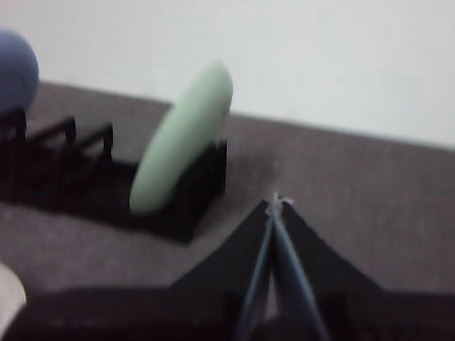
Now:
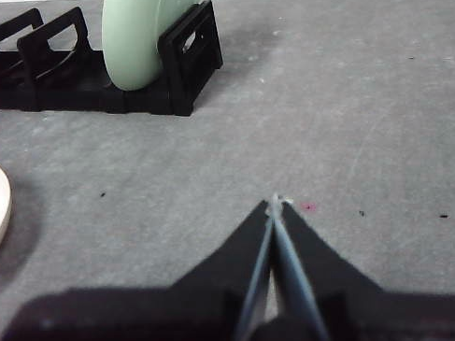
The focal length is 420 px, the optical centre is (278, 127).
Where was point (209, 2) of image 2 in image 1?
[225, 142]
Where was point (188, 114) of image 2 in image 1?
[187, 241]
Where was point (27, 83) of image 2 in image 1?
[52, 188]
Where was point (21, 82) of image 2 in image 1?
[45, 184]
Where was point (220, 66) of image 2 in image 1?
[222, 194]
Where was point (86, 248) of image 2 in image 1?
out of view
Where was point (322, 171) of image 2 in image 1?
hidden
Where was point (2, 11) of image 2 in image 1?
hidden
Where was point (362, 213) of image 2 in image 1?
out of view
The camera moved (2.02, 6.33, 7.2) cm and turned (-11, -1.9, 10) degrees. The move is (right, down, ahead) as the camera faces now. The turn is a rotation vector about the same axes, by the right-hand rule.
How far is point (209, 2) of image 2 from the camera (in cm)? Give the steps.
Same point in image 1: (225, 142)
Lens distortion: small
Corrected for the turn = (225, 142) rotated by (11, 1.9, -10) degrees = (235, 69)
Shift in y = 69 - 2 = 67 px
Pixels from centre = 69 - 127 = -58 px
Depth = (focal length * move down - pixels from centre * move ahead) / shift = (420 * 6.33 - (-58) * 7.2) / 67 = (2658.6 - (-417.6)) / 67 = 3076.2 / 67 = 45.9 cm
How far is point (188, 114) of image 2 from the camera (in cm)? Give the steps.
Same point in image 1: (187, 241)
Lens distortion: small
Corrected for the turn = (187, 241) rotated by (11, 1.9, -10) degrees = (218, 170)
Shift in y = 170 - 114 = 56 px
Pixels from centre = 170 - 127 = 43 px
Depth = (focal length * move down - pixels from centre * move ahead) / shift = (420 * 6.33 - 43 * 7.2) / 56 = (2658.6 - 309.6) / 56 = 2349 / 56 = 41.9 cm
